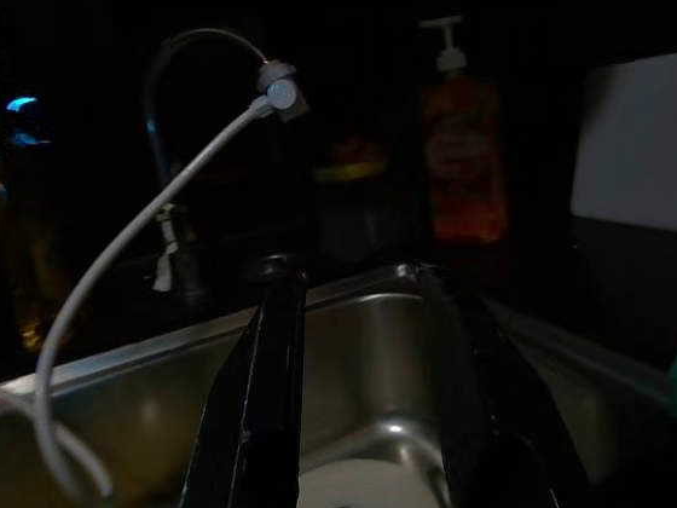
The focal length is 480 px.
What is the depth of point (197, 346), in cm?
54.6
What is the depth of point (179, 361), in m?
0.536
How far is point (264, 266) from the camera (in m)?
0.639
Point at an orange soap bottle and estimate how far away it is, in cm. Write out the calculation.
Location: (458, 105)
Edges: (451, 16), (471, 242)
Span in the image = √((471 - 451)² + (242 - 16)²) = 227 px
Physical span ≈ 27.9 cm
Depth = focal length · physical span / span in the image = 480 · 27.9 / 227 = 59.0 cm
